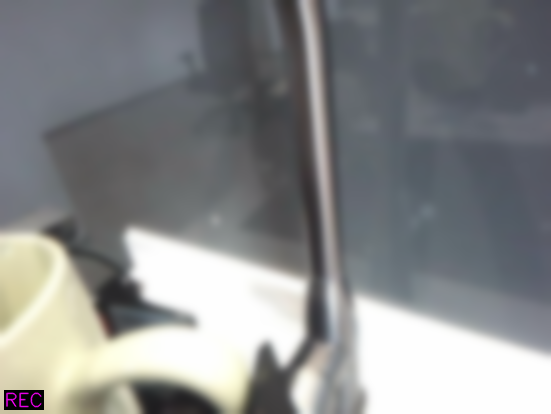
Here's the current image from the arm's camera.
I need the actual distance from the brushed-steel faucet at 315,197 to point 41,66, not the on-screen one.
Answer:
40.1 centimetres
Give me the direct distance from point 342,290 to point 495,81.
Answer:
16.4 centimetres
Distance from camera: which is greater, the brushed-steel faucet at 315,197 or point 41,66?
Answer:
Point 41,66
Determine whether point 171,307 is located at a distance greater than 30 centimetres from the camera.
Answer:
Yes
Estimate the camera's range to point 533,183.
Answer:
25.2 centimetres
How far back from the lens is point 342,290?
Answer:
28.8 centimetres
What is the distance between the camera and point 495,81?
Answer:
23.4 centimetres
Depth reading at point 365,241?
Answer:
34.4 centimetres
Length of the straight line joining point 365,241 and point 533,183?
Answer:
13.3 centimetres
